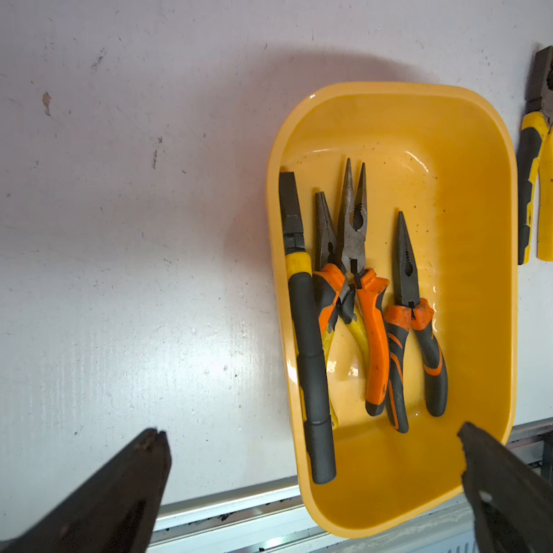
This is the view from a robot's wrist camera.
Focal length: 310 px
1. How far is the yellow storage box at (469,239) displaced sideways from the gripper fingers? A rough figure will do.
Roughly 5 inches to the right.
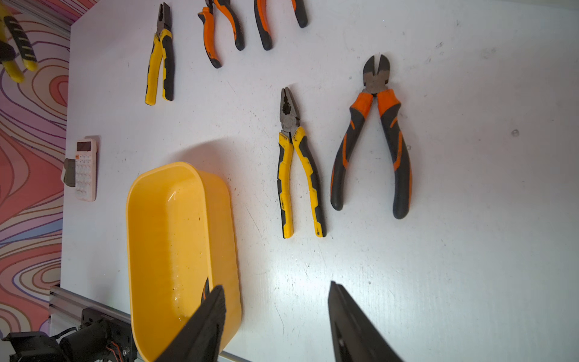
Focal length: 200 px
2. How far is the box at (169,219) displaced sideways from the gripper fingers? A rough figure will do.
Roughly 8 inches to the left.
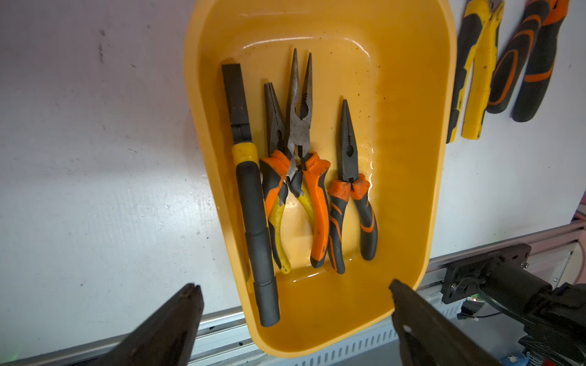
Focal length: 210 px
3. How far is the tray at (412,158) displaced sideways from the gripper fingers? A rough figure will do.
Roughly 4 inches to the right.
